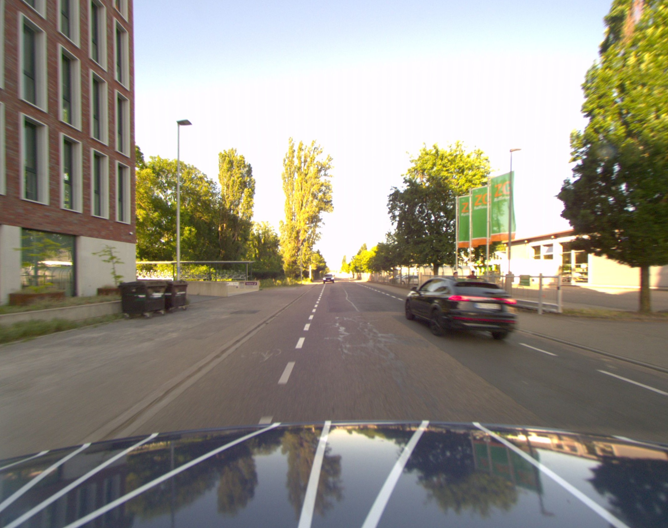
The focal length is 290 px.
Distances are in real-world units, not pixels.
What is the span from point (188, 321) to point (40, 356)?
455 centimetres

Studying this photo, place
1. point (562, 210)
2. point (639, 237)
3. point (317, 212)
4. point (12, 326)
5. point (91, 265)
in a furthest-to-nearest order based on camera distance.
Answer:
point (317, 212) > point (562, 210) > point (91, 265) > point (639, 237) > point (12, 326)

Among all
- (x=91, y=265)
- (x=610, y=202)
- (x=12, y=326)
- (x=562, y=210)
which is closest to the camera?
(x=12, y=326)

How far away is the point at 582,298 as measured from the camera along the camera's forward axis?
18.7m

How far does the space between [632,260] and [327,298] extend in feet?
47.8

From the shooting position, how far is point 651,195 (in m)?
10.3

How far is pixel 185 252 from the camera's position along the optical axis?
43101 mm

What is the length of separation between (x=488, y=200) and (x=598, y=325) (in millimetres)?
9961

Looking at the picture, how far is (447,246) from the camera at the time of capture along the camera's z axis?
2246 centimetres

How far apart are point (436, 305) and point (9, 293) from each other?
526 inches

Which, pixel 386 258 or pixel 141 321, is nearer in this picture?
pixel 141 321

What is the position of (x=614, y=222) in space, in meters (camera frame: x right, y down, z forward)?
(10.53, -1.53, 11.14)

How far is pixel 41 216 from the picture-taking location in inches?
407

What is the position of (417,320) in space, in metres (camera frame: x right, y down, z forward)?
(2.90, 1.99, 10.03)

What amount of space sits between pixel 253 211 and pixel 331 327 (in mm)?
55703

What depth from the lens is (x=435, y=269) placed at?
24.4 m

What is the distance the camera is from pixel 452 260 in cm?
2492

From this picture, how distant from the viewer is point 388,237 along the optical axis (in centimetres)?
4072

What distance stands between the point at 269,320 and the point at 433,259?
657 inches

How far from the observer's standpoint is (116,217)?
539 inches

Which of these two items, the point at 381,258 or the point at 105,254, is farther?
the point at 381,258

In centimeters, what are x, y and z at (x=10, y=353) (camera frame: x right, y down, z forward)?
(-697, 194, 599)

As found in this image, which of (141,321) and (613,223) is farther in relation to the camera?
(613,223)
